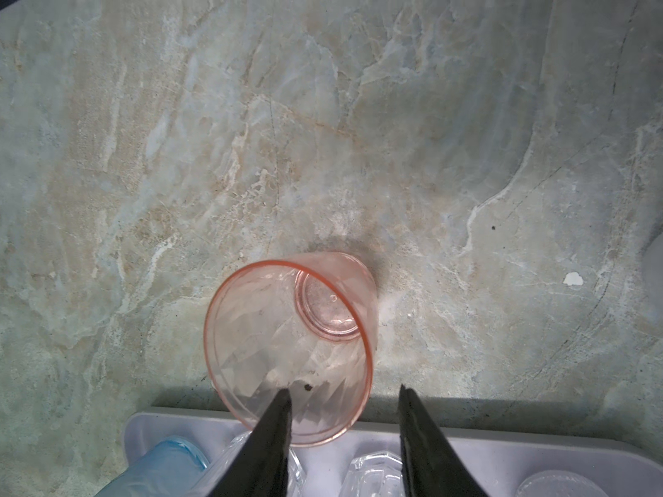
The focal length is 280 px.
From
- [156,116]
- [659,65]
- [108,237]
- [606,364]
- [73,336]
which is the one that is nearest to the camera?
[659,65]

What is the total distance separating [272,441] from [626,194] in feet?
0.612

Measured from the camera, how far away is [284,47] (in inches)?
6.89

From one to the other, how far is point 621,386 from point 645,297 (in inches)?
1.85

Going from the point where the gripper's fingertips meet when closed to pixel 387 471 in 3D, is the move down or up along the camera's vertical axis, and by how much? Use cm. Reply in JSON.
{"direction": "down", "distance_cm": 9.1}

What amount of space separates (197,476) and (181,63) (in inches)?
11.34

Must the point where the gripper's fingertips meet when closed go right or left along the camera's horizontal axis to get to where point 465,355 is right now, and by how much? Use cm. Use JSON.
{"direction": "right", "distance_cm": 7.8}

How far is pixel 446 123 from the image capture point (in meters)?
0.153

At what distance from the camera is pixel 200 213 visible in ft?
0.693

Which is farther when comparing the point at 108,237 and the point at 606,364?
the point at 108,237

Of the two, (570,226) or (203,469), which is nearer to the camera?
(570,226)

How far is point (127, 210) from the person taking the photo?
232 mm

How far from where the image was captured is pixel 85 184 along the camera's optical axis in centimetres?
24.2

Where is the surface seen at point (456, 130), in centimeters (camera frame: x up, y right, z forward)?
(6.1, 6.9, 15.2)

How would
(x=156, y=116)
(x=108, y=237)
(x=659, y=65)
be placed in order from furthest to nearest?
(x=108, y=237) → (x=156, y=116) → (x=659, y=65)

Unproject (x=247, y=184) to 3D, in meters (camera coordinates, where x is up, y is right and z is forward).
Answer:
(0.041, -0.057, 0.196)

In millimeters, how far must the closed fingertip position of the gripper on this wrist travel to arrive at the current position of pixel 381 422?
116

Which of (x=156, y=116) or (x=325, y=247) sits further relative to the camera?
(x=156, y=116)

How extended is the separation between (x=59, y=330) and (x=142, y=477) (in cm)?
16.3

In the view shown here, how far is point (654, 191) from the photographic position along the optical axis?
0.422ft

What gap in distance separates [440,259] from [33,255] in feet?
1.184

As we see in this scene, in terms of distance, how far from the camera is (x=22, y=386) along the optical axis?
30.8 cm

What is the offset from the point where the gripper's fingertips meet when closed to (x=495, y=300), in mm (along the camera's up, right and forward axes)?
(21, 91, 62)

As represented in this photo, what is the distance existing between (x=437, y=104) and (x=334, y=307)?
130mm

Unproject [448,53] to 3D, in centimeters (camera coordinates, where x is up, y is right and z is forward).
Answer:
(9.9, 6.4, 14.8)

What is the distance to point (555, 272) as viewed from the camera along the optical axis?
0.146 m

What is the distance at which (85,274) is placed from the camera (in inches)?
10.11
